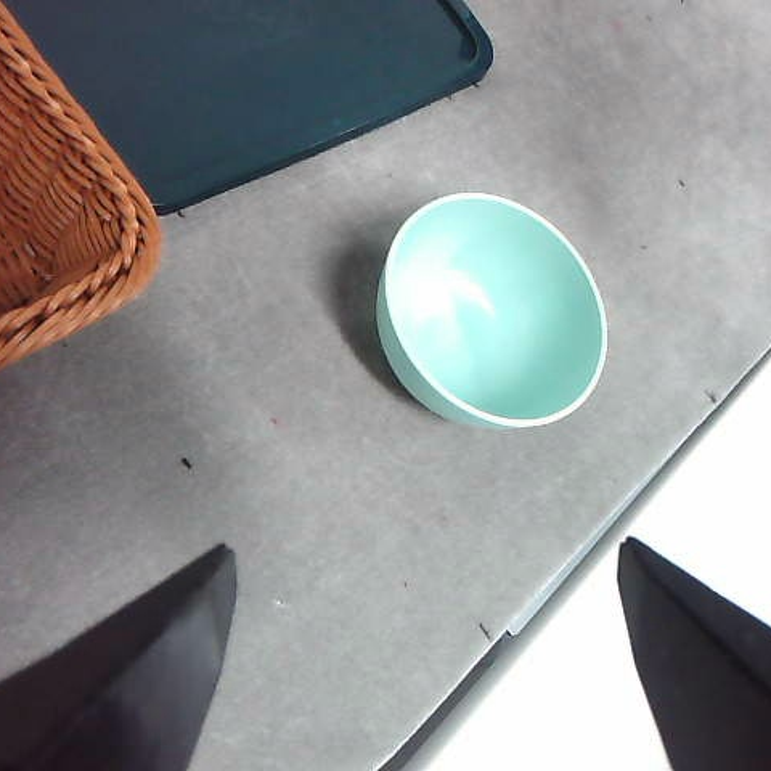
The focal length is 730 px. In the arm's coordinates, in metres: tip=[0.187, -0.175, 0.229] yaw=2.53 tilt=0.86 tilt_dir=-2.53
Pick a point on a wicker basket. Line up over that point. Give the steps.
Wicker basket: pixel (34, 233)
Where the gripper would land: (245, 660)
Offset right in the image ≈ -0.106 m
Offset up in the image ≈ 0.162 m
Image right, in the arm's axes = (cos(yaw), sin(yaw)) = (cos(2.53), sin(2.53)) = (-0.819, 0.574)
Image up, in the arm's axes = (-sin(yaw), cos(yaw)) = (-0.574, -0.819)
Move = offset right * image right + offset up * image up = -0.106 * (-0.819, 0.574) + 0.162 * (-0.574, -0.819) = (-0.006, -0.194) m
New position = tip + move = (0.187, -0.175) + (-0.006, -0.194) = (0.181, -0.369) m
Distance to move = sqrt((-0.006)^2 + (-0.194)^2) = 0.194 m
Lined up before moving (within 0.02 m)? 0.194 >= 0.02, so no
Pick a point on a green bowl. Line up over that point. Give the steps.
Green bowl: pixel (490, 305)
Where the gripper would land: (245, 660)
Offset right in the image ≈ 0.116 m
Offset up in the image ≈ 0.189 m
Image right, in the arm's axes = (cos(yaw), sin(yaw)) = (cos(2.53), sin(2.53)) = (-0.819, 0.574)
Image up, in the arm's axes = (-sin(yaw), cos(yaw)) = (-0.574, -0.819)
Move = offset right * image right + offset up * image up = 0.116 * (-0.819, 0.574) + 0.189 * (-0.574, -0.819) = (-0.203, -0.088) m
New position = tip + move = (0.187, -0.175) + (-0.203, -0.088) = (-0.016, -0.263) m
Distance to move = sqrt((-0.203)^2 + (-0.088)^2) = 0.221 m
Lined up before moving (within 0.02 m)? 0.221 >= 0.02, so no
